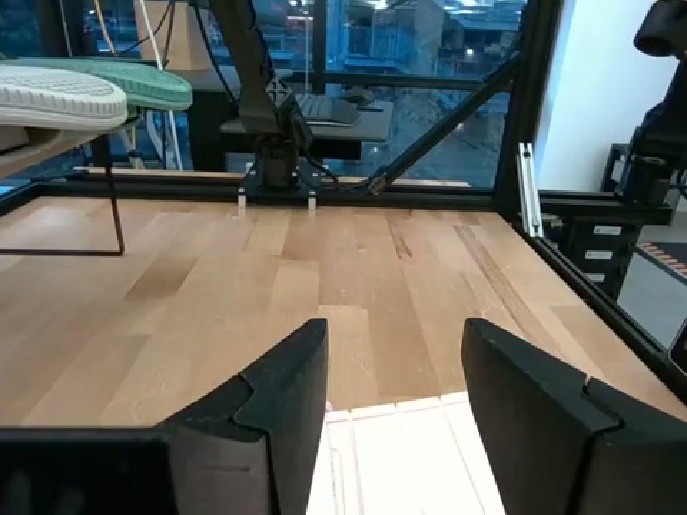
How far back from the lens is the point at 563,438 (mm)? It's about 62 millimetres away.
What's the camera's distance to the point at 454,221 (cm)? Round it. 73 centimetres or so.
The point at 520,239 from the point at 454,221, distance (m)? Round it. Estimated: 0.11 metres.
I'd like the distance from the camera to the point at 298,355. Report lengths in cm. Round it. I'd say 8 centimetres.
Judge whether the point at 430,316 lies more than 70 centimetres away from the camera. No.
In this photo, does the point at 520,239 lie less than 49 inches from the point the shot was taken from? Yes.
